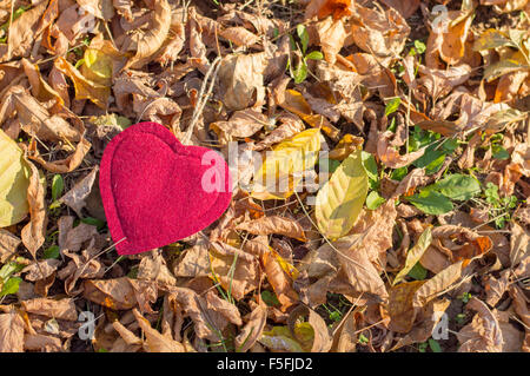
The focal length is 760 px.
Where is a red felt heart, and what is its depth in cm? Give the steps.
Position in the image: (159, 188)
Edges: (101, 192), (231, 183)
Apparent size = √((231 - 101)² + (192 - 183)²) = 130 px
True size ≈ 9.7 cm
Distance from the camera = focal length · true size / apparent size = 760 · 9.7 / 130 = 56.7 cm
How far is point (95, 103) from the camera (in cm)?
61.2
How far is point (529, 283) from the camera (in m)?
0.619
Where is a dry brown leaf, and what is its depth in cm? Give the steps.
Position in the image: (35, 213)
Edges: (34, 165), (34, 257)
Apparent size = 257 - 165 = 92 px
True size ≈ 7.1 cm
Distance from the camera = focal length · true size / apparent size = 760 · 7.1 / 92 = 58.7 cm
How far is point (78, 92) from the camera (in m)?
0.609
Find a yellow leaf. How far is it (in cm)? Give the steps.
Position in the image: (342, 197)
Edges: (328, 236), (359, 149)
Apparent size = √((359 - 328)² + (236 - 149)²) = 92 px
True size ≈ 7.3 cm
Distance from the camera = focal length · true size / apparent size = 760 · 7.3 / 92 = 60.3 cm
